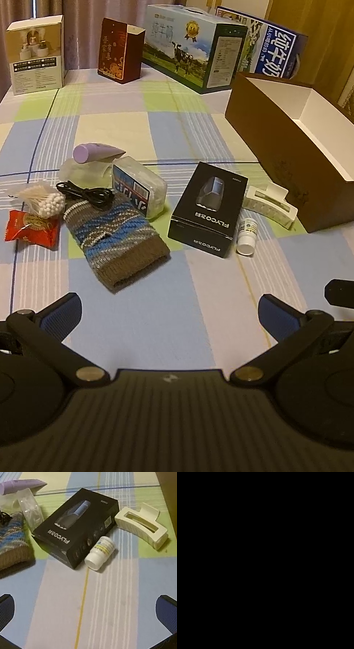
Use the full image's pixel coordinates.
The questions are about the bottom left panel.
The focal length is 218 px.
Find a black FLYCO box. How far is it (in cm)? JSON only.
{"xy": [79, 527], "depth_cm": 31.6}
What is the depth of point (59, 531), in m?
0.318
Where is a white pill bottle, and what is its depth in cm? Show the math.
Position in the image: (99, 553)
Endpoints: (89, 567), (111, 540)
Span in pixels = √((111 - 89)² + (567 - 540)²) = 35 px
Real span ≈ 5.1 cm
Distance = focal length · real span / span in pixels = 218 · 5.1 / 35 = 31.8 cm
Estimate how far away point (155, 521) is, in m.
0.318
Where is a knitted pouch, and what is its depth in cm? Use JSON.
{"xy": [8, 543], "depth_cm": 34.6}
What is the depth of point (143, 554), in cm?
31.6
